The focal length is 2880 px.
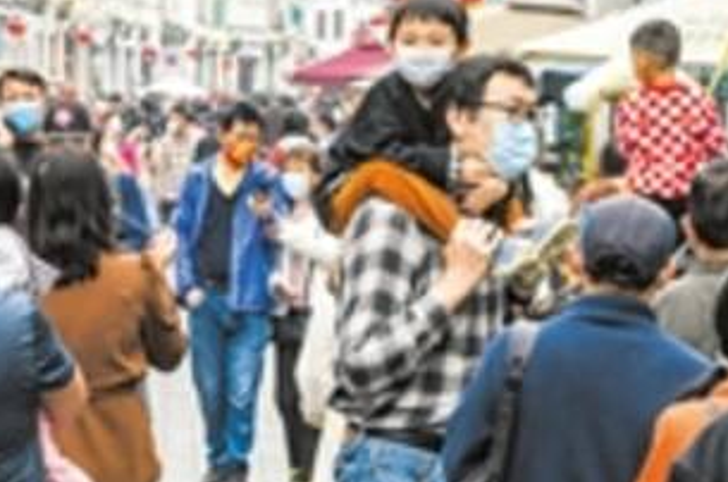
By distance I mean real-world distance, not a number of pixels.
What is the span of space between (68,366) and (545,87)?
65.5 feet

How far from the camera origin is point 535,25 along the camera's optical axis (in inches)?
916

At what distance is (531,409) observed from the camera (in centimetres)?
597

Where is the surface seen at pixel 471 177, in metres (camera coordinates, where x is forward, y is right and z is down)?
(7.04, 0.26, -0.15)

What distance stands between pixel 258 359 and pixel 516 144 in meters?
7.93

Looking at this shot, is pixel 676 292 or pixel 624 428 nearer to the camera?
pixel 624 428

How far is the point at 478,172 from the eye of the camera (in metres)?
7.05

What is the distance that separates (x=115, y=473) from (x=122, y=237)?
3683mm

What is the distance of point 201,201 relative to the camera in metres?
15.6

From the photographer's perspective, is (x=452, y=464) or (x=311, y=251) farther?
(x=311, y=251)

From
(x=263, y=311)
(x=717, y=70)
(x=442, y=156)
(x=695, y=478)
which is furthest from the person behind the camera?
(x=263, y=311)

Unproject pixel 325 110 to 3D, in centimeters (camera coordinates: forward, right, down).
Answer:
(4617, -61, -208)

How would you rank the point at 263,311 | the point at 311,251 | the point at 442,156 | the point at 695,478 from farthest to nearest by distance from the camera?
the point at 263,311 > the point at 311,251 > the point at 442,156 > the point at 695,478

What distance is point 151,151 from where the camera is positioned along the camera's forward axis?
119 ft

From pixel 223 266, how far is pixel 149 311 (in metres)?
6.31

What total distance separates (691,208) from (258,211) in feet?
24.2

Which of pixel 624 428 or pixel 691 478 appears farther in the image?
pixel 624 428

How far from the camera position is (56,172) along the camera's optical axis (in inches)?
347

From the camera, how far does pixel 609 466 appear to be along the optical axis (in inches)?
235

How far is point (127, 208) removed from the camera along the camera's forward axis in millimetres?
13133

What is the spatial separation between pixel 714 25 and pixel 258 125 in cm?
352

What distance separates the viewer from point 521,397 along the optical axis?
5981 millimetres

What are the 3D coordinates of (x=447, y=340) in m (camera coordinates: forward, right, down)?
(7.10, 0.20, 0.24)
